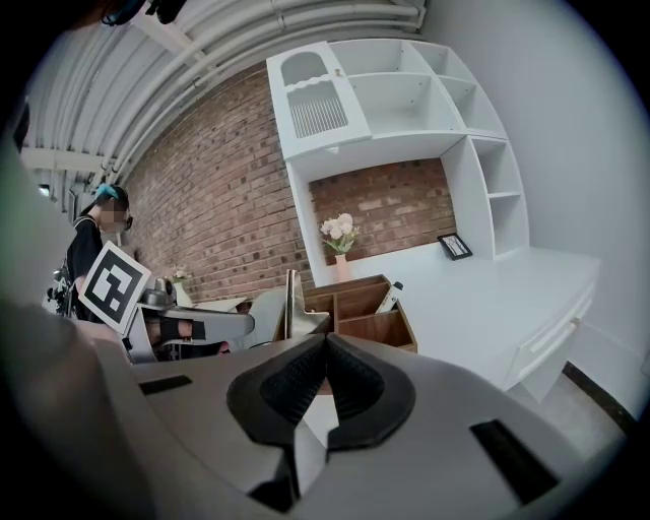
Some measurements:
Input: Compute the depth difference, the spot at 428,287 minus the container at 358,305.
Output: About 17.7 centimetres further away.
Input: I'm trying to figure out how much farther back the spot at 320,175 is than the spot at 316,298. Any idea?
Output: By about 38.5 centimetres.
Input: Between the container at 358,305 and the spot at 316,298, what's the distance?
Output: Approximately 7.4 centimetres.
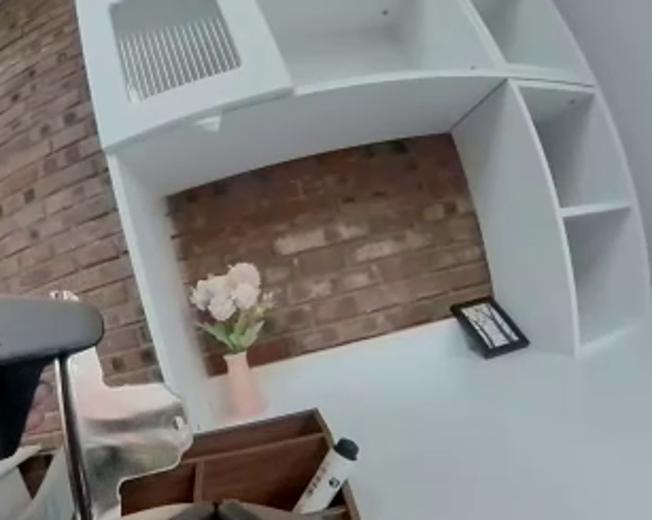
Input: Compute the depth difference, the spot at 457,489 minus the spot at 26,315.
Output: About 17.6 centimetres further away.
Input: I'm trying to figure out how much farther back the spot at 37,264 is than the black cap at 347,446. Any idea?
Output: By about 47.7 centimetres.
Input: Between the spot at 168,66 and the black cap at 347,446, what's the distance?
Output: Approximately 56.1 centimetres.
